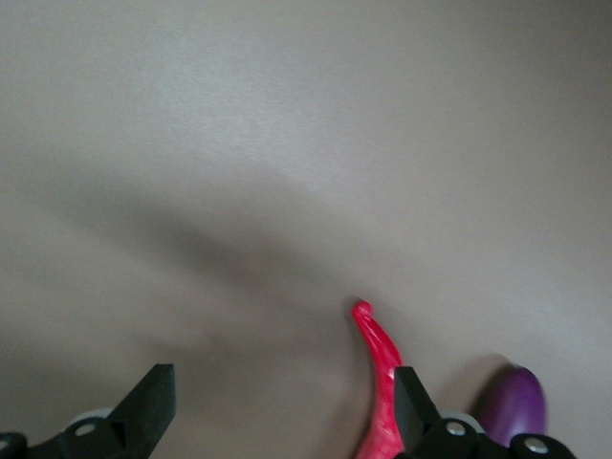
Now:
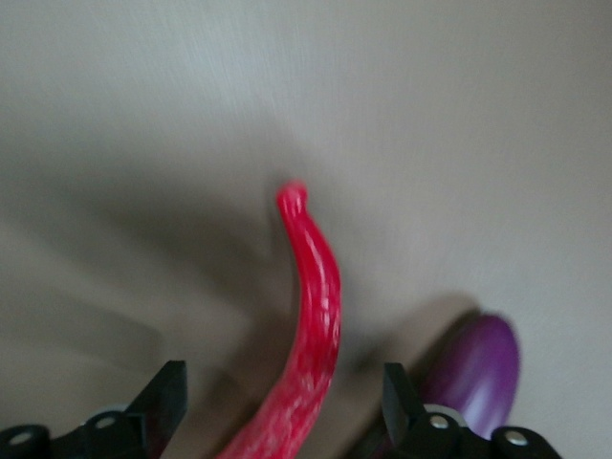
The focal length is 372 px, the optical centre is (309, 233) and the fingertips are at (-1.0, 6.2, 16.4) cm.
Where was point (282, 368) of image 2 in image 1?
[368, 427]
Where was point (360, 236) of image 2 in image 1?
[413, 329]
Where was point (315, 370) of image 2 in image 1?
[393, 423]
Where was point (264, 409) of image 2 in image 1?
[361, 456]
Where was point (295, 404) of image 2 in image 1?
[384, 450]
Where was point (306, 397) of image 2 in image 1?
[390, 442]
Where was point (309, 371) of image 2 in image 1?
[390, 424]
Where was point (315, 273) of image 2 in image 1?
[385, 359]
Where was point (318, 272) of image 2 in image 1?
[386, 356]
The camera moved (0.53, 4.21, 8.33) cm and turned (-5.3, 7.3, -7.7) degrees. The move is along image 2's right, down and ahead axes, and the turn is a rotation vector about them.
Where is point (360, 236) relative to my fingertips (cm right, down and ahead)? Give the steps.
In image 1: (413, 329)
Lens distortion: small
Without the rotation = (413, 329) rotated by (5.3, -7.3, 7.7) degrees = (351, 301)
Shift in y = 301 - 236 = 65 px
Pixels from centre = 301 - 233 = 68 px
Depth = (focal length * move down - pixels from centre * move ahead) / shift = (372 * 4.21 - 68 * 8.33) / 65 = (1566.12 - 566.44) / 65 = 999.68 / 65 = 15.4 cm
Right of the camera = (x - centre x) * depth / focal length = (360 - 309) * 15.4 / 372 = 2.1 cm
Down from the camera = (y - centre y) * depth / focal length = (236 - 233) * 15.4 / 372 = 0.1 cm
Offset = (right, down, depth) - fingertips = (2.1, 0.1, 15.4) - (-1.0, 6.2, 16.4) = (3.1, -6.1, -1.0) cm
Would the fingertips close on that exact spot? no
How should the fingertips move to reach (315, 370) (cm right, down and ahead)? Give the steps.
In image 1: (393, 423)
Lens distortion: small, but the point shifts too little to triangulate reliably
Estimated depth: about 15.2 cm
Right of the camera = (x - centre x) * depth / focal length = (315 - 309) * 15.2 / 372 = 0.2 cm
Down from the camera = (y - centre y) * depth / focal length = (370 - 233) * 15.2 / 372 = 5.6 cm
Offset = (right, down, depth) - fingertips = (0.2, 5.6, 15.2) - (-1.0, 6.2, 16.4) = (1.2, -0.6, -1.2) cm
Would the fingertips close on that exact spot? yes
